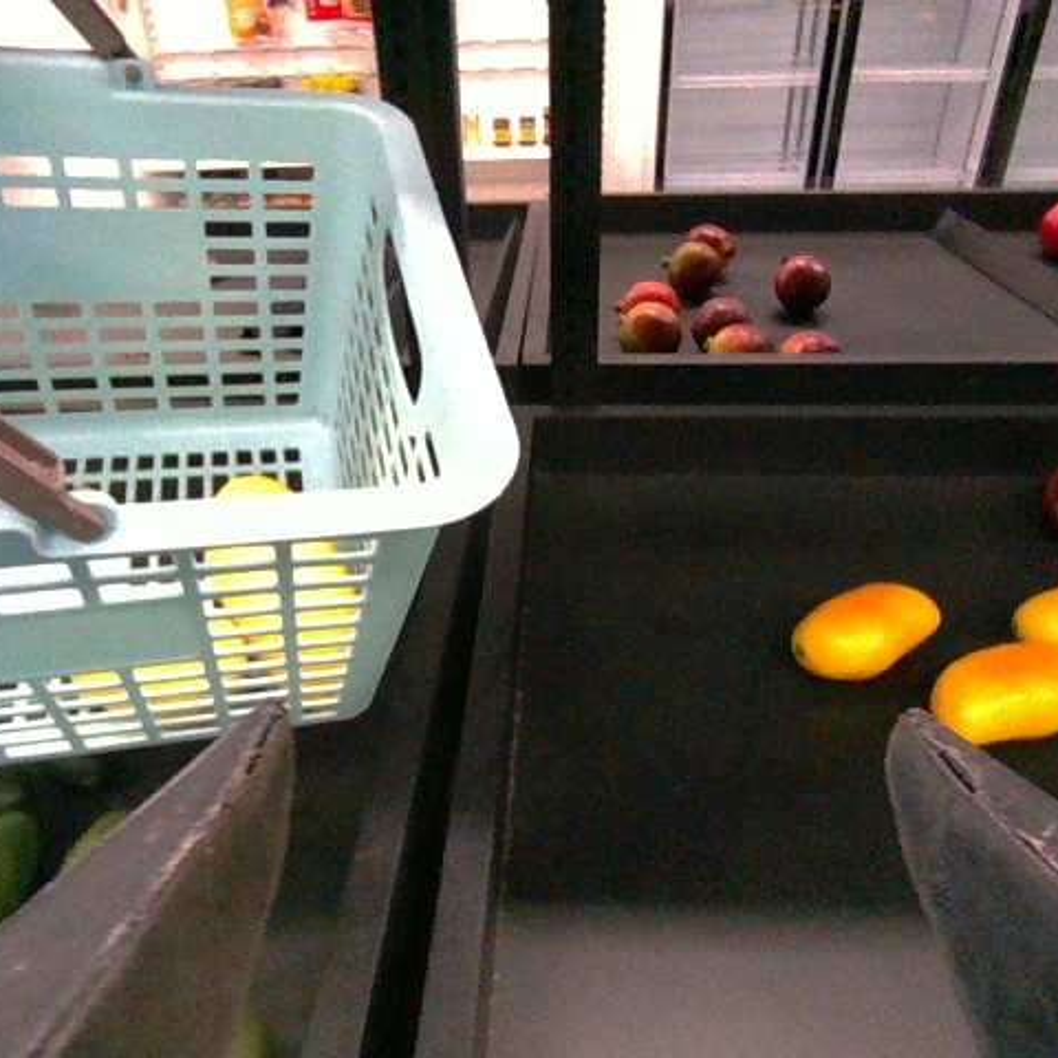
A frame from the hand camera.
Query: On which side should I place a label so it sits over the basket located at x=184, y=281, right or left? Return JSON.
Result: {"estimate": "left"}
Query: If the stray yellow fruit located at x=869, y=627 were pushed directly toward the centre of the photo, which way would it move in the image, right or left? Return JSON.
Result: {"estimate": "left"}
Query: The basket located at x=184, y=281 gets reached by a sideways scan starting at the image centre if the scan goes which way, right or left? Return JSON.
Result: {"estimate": "left"}
